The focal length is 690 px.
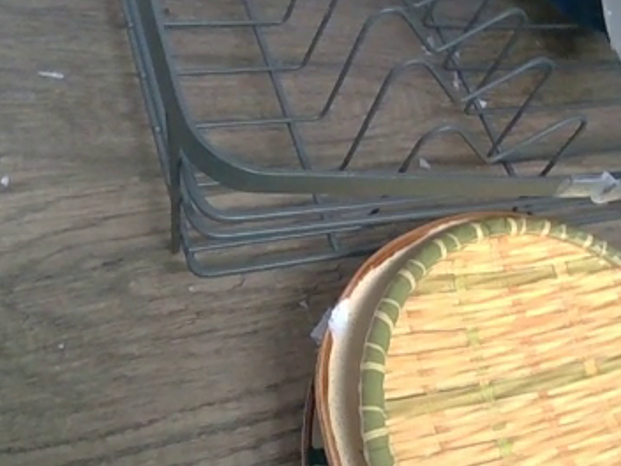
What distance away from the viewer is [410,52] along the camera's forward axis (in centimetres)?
39.5

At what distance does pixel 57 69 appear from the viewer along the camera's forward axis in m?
0.316

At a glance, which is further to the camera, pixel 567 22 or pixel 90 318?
pixel 567 22

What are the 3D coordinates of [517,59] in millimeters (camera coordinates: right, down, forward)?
(127, -106, 423)

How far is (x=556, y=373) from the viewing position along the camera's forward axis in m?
0.282

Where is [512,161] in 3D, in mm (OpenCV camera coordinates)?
(110, -39, 377)

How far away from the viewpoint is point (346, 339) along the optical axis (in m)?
0.252

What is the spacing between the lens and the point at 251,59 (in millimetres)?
355

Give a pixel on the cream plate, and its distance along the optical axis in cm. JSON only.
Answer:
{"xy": [346, 389], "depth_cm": 24.3}

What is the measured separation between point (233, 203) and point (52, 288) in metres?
0.085

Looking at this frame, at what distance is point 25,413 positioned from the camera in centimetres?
24.1

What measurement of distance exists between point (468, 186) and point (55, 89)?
195mm

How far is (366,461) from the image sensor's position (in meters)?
0.229

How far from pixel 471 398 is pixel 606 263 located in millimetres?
95

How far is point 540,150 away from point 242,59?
0.567 feet

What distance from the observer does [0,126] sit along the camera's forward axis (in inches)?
11.54

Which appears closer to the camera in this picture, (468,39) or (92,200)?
(92,200)

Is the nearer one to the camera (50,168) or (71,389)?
(71,389)
